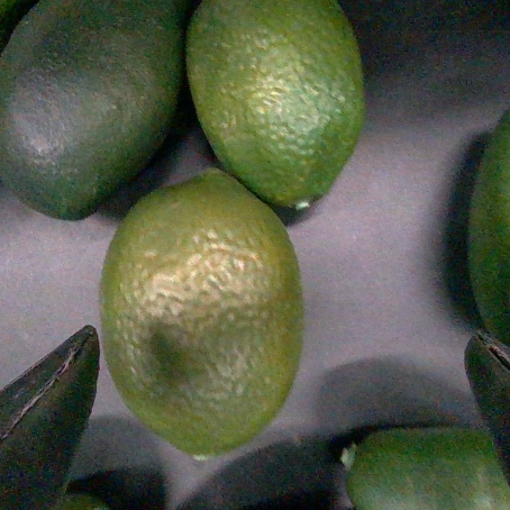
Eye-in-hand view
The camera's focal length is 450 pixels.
Q: After turning the picture upside down, would the dark avocado at (82, 94) end up nearer the bottom edge than the paler fruit at (200, 308)?
A: yes
Q: When pixel columns are numbered from the right, which object has the smaller column index, the dark avocado at (82, 94) or the paler fruit at (200, 308)?
A: the paler fruit
Q: Which of the paler fruit at (200, 308) or the dark avocado at (82, 94) sits with a smaller gap to the image's lower border?
A: the paler fruit
Q: Someone told to hand over the right one of the dark avocado at (82, 94) and the paler fruit at (200, 308), as seen in this photo, gives the dark avocado at (82, 94). Was that wrong?
A: yes
